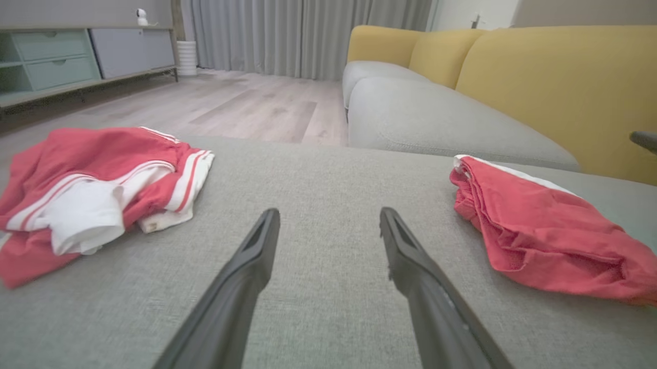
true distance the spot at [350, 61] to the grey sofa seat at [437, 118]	2.30 meters
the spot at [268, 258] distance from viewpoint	0.09 meters
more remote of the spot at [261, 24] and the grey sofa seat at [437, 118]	the spot at [261, 24]
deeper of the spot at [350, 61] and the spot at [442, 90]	the spot at [350, 61]
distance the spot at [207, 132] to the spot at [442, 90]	1.27 meters
